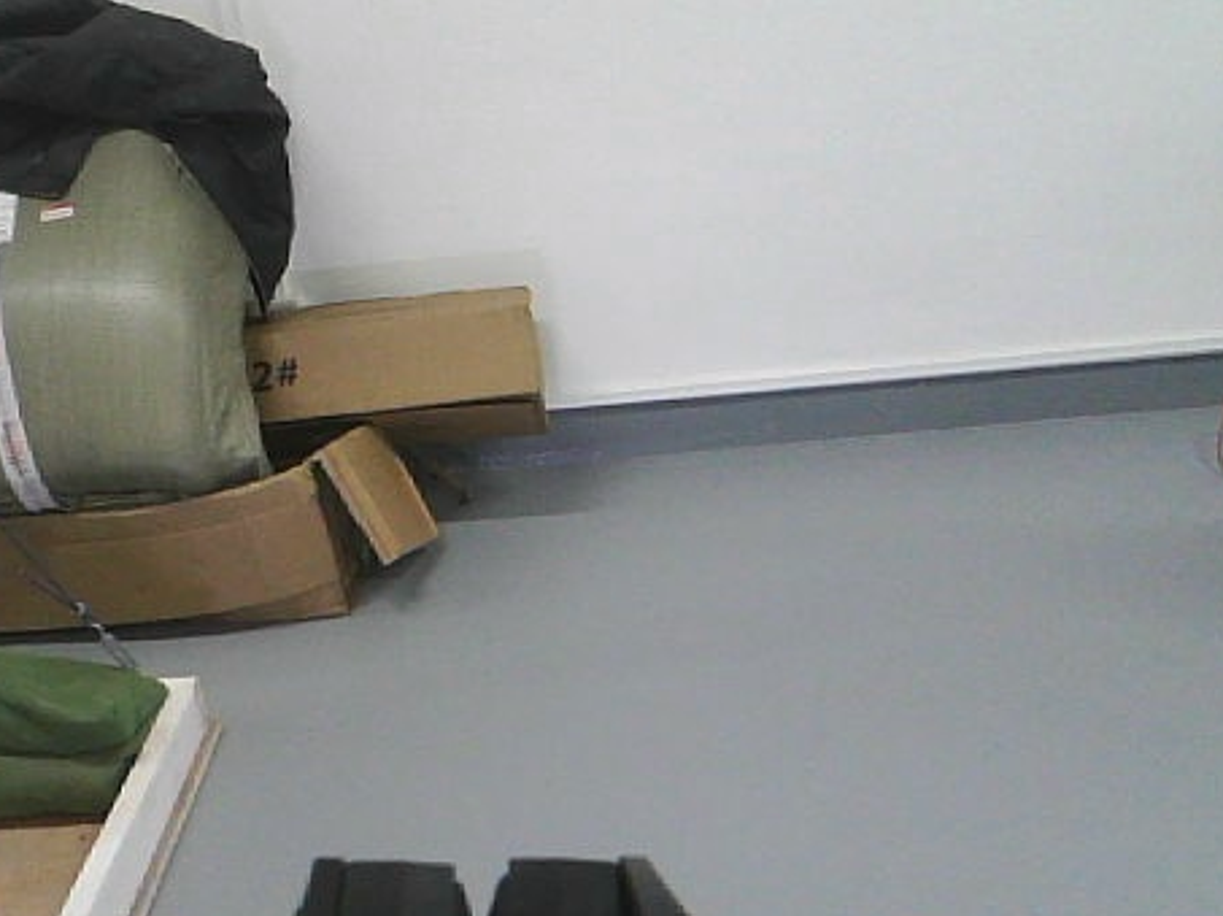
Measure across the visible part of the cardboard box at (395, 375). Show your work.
Real span ≈ 23.7 cm
Opposite edges: (388, 301), (401, 438)
Apparent span = √((401 - 388)² + (438 - 301)²) = 138 px
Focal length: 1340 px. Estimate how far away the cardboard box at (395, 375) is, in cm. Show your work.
Distance = focal length × real span / apparent span = 1340 × 23.7 / 138 = 230.1 cm
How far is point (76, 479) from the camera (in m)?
1.941
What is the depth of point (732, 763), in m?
1.650
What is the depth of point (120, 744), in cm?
161.8
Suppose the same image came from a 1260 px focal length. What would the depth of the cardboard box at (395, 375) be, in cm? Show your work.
Distance = focal length × real span / apparent span = 1260 × 23.7 / 138 = 216.4 cm
